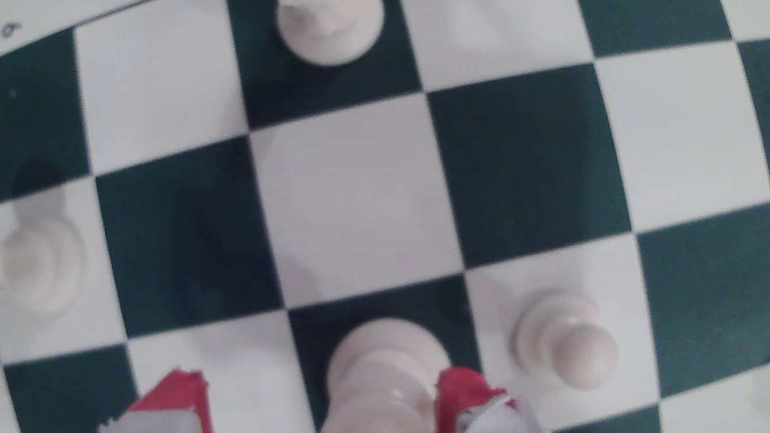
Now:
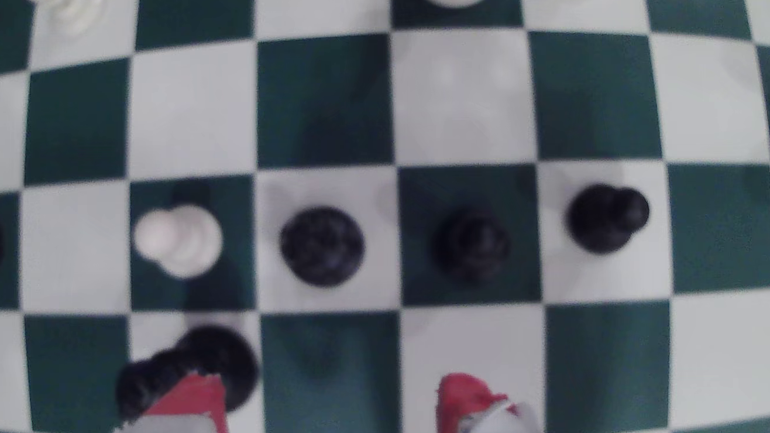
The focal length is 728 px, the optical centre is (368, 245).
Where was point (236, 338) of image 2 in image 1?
out of view
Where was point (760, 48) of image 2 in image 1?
out of view
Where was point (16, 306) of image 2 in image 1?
out of view
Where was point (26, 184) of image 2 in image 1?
out of view
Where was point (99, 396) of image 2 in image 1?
out of view
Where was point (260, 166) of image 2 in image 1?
out of view
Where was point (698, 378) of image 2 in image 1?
out of view
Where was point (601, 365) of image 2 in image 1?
out of view
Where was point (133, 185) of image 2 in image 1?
out of view
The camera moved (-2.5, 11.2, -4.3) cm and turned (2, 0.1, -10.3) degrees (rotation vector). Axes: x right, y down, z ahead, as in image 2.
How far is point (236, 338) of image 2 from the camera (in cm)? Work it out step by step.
In image 1: out of view, so can't triangulate
Depth ≈ 18.5 cm
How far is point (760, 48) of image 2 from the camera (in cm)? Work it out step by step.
In image 1: out of view, so can't triangulate
Depth ≈ 18.3 cm
